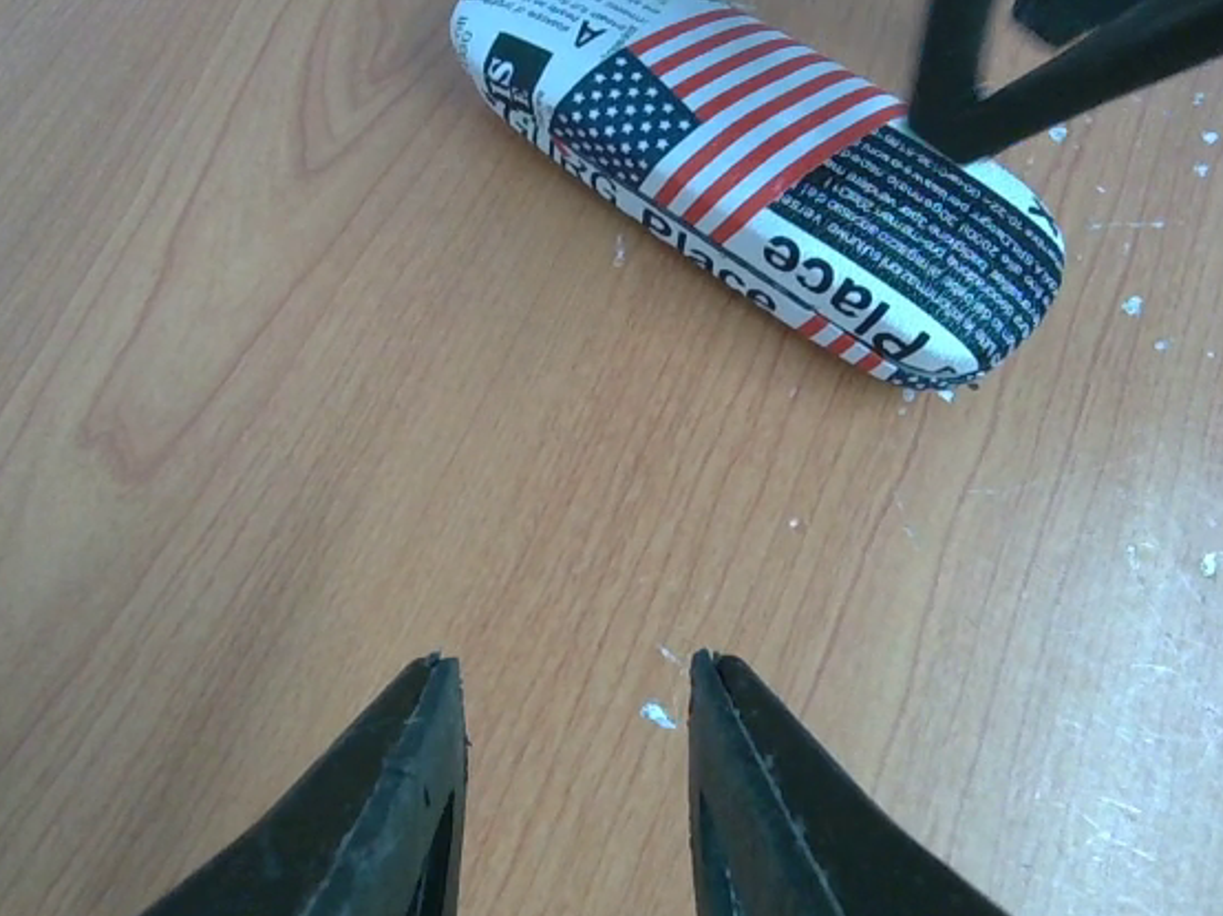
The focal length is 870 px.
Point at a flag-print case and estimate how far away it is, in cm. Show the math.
Location: (756, 155)
Endpoints: (686, 257), (819, 54)
Size in pixels = √((819 - 686)² + (257 - 54)²) = 243 px
Physical size ≈ 5.9 cm
Depth = focal length · physical size / size in pixels = 870 · 5.9 / 243 = 21.1 cm
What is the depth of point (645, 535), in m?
0.202
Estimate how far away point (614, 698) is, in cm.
19.0
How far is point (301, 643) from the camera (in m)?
0.192
